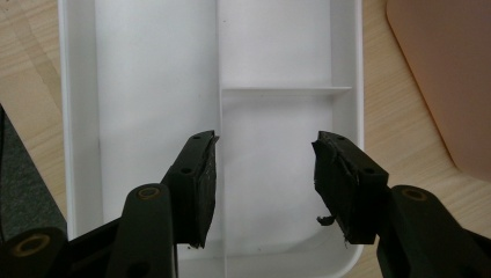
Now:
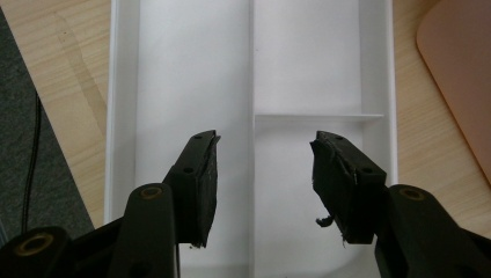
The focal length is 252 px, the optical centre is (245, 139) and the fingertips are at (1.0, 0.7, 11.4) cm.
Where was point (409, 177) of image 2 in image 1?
[376, 149]
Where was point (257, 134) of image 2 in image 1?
[226, 109]
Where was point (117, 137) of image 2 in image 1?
[75, 123]
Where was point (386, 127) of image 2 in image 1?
[353, 99]
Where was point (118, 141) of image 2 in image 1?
[77, 128]
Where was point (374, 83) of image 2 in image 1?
[343, 55]
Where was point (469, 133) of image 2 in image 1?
[432, 105]
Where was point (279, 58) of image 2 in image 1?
[248, 29]
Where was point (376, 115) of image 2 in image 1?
[345, 87]
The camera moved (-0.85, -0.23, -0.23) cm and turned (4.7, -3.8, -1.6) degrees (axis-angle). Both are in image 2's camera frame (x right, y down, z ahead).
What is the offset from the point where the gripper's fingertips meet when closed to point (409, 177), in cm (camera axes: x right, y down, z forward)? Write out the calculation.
In image 1: (376, 149)
Lens distortion: small
Without the rotation = (376, 149) rotated by (-4.7, 3.8, 1.6) degrees = (398, 175)
Disparity in x = 398 − 409 = -11 px
Pixels from centre = 398 − 245 = 153 px
Depth = (focal length × move right − pixels from centre × move ahead) ÷ disparity = (252 × (-0.85) − 153 × (-0.23)) ÷ (-11) = (-214.2 − (-35.19)) ÷ (-11) = -179.01 ÷ (-11) = 16.3 cm
Right of the camera = (x − centre x) × depth ÷ focal length = (409 − 245) × 16.3 ÷ 252 = 10.6 cm
Down from the camera = (y − centre y) × depth ÷ focal length = (177 − 139) × 16.3 ÷ 252 = 2.5 cm
Offset = (right, down, depth) − fingertips = (10.6, 2.5, 16.3) − (1.0, 0.7, 11.4) = (9.6, 1.8, 4.9) cm
If I closed now, would that point be between the fingertips? no
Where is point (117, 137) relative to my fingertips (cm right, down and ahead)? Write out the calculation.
In image 1: (75, 123)
Lens distortion: small
Without the rotation = (75, 123) rotated by (-4.7, 3.8, 1.6) degrees = (99, 140)
Disparity in x = 99 − 117 = -18 px
Pixels from centre = 99 − 245 = -146 px
Depth = (focal length × move right − pixels from centre × move ahead) ÷ disparity = (252 × (-0.85) − (-146) × (-0.23)) ÷ (-18) = (-214.2 − 33.58) ÷ (-18) = -247.78 ÷ (-18) = 13.8 cm
Right of the camera = (x − centre x) × depth ÷ focal length = (117 − 245) × 13.8 ÷ 252 = -7.0 cm
Down from the camera = (y − centre y) × depth ÷ focal length = (137 − 139) × 13.8 ÷ 252 = -0.1 cm
Offset = (right, down, depth) − fingertips = (-7.0, -0.1, 13.8) − (1.0, 0.7, 11.4) = (-8.0, -0.8, 2.4) cm
If I closed now, would that point be between the fingertips? no
